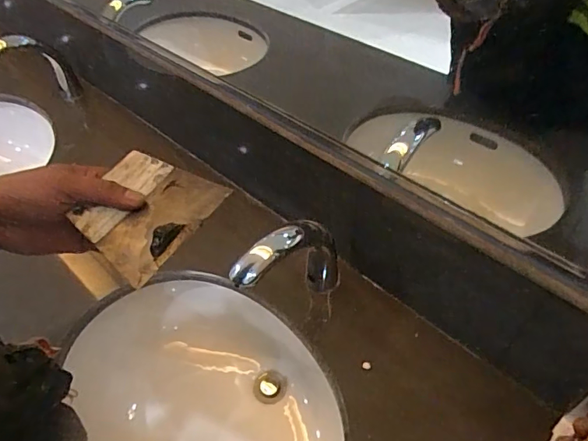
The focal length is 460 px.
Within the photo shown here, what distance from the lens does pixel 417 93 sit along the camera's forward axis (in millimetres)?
1076

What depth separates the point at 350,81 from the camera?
3.967 ft

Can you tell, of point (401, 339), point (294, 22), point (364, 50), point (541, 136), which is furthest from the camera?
point (294, 22)

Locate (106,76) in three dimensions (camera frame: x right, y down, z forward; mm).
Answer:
(-512, -394, 1255)

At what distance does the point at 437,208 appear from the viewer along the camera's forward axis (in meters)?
0.525

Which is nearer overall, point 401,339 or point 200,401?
point 401,339

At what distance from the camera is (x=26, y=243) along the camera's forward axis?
1.250ft

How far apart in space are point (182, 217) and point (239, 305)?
0.464m

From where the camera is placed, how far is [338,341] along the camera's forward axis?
0.709m

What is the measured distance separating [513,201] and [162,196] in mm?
764

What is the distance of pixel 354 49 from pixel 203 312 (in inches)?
32.88

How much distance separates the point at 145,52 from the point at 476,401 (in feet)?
2.529

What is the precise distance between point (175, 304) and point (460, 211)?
0.523m

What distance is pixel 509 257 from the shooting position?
0.488 metres

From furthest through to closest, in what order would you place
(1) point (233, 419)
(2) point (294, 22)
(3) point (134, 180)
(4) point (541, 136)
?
(2) point (294, 22) → (4) point (541, 136) → (1) point (233, 419) → (3) point (134, 180)

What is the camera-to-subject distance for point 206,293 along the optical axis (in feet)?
2.690

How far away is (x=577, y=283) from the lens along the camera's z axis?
45.2 cm

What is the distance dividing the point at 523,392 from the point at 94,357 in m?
0.608

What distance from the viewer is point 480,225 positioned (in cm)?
50.4

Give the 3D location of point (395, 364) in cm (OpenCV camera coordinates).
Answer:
(14.4, 20.5, 64.7)

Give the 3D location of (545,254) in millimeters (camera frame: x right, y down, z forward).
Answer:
(259, 35, 469)

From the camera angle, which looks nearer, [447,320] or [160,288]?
[447,320]

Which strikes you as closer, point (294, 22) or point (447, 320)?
point (447, 320)
